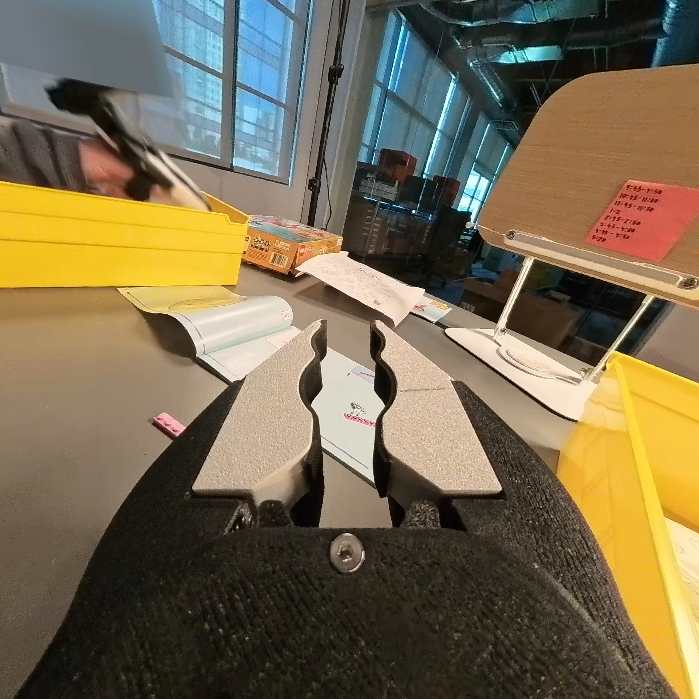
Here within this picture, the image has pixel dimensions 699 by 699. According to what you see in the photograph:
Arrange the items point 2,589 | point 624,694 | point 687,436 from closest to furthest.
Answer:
point 624,694, point 2,589, point 687,436

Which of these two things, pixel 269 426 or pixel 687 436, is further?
pixel 687 436

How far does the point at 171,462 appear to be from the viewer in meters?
0.070

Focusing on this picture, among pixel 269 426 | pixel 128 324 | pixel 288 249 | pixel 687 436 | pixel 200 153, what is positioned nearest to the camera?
pixel 269 426

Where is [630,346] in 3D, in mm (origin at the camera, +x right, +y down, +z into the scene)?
(3076, -38, 3216)

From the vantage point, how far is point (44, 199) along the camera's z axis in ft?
0.893

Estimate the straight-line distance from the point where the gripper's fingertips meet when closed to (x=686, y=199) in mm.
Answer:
421

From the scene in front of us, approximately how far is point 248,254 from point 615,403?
54.3 centimetres

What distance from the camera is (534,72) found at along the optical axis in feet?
12.240

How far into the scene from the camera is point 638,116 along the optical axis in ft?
1.146

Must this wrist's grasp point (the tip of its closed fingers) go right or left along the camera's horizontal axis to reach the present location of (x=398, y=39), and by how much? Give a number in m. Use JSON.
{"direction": "right", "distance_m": 0.601}

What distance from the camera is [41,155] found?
326mm

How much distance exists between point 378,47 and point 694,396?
13.984ft

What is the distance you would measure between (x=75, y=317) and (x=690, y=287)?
60.4 cm

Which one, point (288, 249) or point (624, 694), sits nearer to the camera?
point (624, 694)

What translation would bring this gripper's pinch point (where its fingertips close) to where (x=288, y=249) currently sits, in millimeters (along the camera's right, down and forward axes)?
(-109, -166, 371)

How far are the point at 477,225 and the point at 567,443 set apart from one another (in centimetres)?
34.5

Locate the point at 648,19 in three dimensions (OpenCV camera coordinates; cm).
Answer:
(271.7, -299.8, 266.4)

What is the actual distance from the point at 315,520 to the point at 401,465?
126 mm

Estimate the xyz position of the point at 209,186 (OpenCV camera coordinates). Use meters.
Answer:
(-1.349, -1.562, 2.819)

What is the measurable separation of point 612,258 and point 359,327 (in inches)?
12.08

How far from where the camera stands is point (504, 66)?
3.842 meters

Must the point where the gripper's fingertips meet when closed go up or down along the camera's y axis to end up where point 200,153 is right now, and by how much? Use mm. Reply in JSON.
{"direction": "up", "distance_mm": 1806}

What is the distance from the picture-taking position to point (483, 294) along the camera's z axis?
113.63 inches

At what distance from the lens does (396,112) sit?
4068 millimetres

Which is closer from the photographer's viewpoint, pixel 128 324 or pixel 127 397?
pixel 127 397

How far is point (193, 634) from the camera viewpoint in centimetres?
4.2
